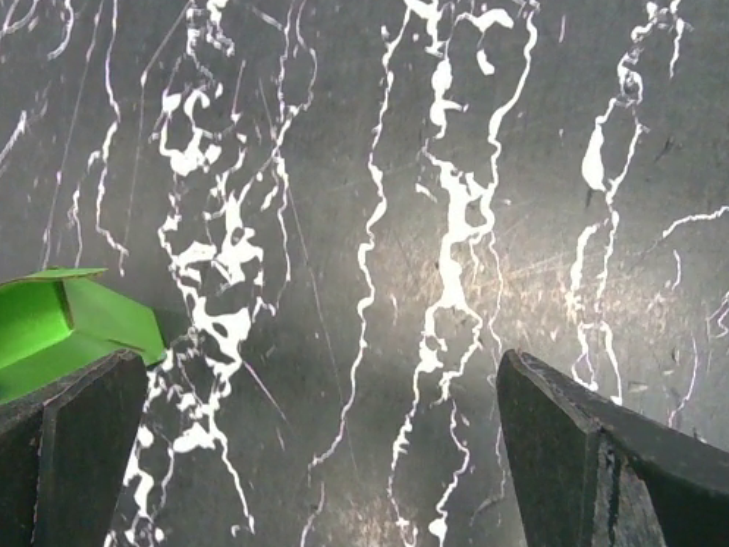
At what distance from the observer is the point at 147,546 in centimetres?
27.6

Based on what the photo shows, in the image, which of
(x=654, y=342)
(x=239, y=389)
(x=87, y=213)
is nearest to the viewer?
(x=654, y=342)

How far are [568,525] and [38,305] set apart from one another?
0.579 feet

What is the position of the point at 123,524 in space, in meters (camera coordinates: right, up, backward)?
(-0.108, -0.112, -0.278)

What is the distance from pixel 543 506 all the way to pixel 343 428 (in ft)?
0.533

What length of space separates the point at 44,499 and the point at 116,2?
28.4 centimetres

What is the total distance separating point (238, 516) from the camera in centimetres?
27.2

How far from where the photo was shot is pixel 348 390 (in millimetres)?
273

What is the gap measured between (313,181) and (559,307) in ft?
0.393

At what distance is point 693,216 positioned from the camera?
26.2 cm

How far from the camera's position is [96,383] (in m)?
0.119

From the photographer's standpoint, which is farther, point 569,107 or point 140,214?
point 140,214

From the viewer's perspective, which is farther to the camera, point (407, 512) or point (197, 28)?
point (197, 28)

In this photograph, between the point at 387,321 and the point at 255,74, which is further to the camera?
the point at 255,74

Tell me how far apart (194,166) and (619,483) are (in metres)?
0.253

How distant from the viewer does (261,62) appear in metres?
0.298

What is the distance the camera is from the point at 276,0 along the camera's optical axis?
30.1cm

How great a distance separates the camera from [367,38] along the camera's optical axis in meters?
0.292

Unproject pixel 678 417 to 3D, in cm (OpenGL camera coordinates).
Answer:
(12.5, -5.7, -25.3)

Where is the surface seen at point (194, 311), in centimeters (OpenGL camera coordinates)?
(-7.8, -1.7, -28.7)

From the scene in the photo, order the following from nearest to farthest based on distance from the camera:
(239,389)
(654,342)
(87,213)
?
(654,342) → (239,389) → (87,213)

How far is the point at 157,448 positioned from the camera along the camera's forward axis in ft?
0.921

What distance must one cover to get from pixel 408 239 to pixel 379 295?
2.7 centimetres
